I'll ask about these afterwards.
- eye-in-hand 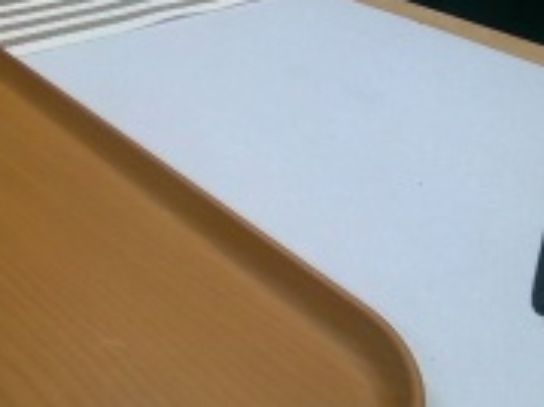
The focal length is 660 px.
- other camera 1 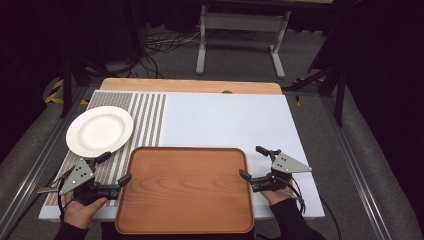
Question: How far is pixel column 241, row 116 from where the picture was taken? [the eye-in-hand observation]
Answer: 32.8 centimeters.

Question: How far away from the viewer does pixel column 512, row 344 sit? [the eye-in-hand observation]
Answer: 22.6 centimeters.

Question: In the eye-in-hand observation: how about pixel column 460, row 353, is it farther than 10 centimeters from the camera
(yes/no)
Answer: Yes.

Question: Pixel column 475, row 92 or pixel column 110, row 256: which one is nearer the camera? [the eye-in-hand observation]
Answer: Pixel column 110, row 256.

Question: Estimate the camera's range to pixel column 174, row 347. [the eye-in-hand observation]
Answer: 19.5 centimeters.

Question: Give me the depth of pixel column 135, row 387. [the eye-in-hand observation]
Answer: 18.2 centimeters.

